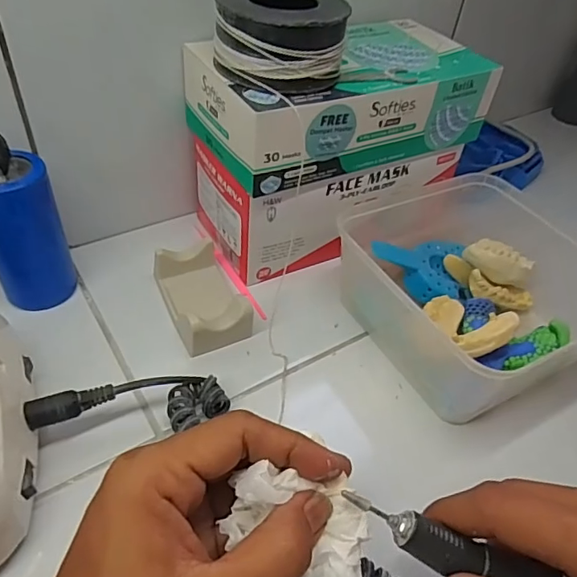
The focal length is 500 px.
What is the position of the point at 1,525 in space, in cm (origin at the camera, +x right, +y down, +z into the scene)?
(-13.3, 11.0, 23.3)

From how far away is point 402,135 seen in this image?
14.44 inches

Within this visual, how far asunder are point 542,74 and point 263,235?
50.7 centimetres

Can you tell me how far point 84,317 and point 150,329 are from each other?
0.049 metres

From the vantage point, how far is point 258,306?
1.260 ft

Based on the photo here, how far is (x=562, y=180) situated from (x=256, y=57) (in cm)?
53.9

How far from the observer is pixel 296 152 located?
321mm

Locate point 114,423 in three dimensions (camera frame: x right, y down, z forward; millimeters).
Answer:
(-106, 82, 309)

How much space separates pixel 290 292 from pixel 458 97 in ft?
0.620

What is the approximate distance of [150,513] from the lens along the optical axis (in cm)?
19.0

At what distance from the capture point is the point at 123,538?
7.29 inches

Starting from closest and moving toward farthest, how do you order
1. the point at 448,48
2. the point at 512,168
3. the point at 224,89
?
the point at 224,89 < the point at 448,48 < the point at 512,168

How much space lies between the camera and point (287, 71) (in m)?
0.302

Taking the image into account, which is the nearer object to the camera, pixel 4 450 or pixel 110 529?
pixel 110 529

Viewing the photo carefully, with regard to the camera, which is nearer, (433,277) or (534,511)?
(534,511)

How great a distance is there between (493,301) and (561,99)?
0.425 m

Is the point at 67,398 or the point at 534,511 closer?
the point at 534,511

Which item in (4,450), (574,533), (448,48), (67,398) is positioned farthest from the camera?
(448,48)

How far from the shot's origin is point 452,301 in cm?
36.7

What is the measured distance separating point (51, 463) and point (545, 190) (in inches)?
26.53

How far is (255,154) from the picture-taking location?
0.312 metres

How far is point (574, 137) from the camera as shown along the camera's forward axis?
657mm

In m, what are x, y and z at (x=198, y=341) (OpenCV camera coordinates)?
(-0.059, 0.034, 0.330)
